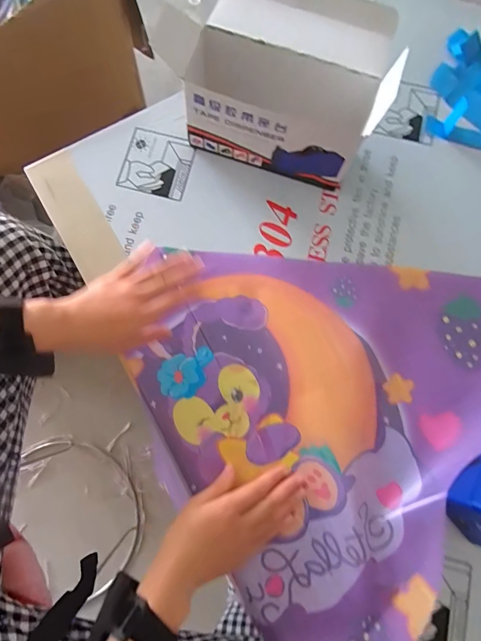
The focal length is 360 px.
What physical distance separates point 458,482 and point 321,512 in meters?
0.149

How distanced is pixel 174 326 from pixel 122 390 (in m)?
0.484

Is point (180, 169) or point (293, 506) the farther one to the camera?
point (180, 169)

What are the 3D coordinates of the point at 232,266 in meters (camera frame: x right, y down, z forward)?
(-0.013, -0.067, 0.455)

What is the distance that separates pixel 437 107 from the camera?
54.8 cm

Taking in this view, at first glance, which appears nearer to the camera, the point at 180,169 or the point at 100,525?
the point at 180,169

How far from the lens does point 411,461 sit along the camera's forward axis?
0.424 m

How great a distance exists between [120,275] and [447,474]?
0.426 m

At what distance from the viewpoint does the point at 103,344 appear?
37.8 cm

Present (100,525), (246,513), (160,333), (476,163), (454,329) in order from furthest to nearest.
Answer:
(100,525) → (476,163) → (454,329) → (160,333) → (246,513)

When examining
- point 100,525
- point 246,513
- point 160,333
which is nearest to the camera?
point 246,513

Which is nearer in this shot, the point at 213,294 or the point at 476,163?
the point at 213,294

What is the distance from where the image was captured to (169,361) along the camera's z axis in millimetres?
430

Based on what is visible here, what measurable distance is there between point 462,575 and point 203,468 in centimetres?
30.5

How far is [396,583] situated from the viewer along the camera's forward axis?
15.20 inches

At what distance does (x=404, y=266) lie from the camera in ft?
1.606

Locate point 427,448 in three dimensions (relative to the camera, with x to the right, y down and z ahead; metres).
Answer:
(0.214, 0.148, 0.427)

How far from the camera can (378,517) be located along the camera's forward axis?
410mm

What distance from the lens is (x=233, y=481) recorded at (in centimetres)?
38.9

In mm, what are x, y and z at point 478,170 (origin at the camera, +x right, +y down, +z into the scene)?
(322, -203, 528)

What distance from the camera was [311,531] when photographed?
1.311 feet

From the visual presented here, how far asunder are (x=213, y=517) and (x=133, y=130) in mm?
500

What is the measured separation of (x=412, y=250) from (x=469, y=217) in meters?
0.096
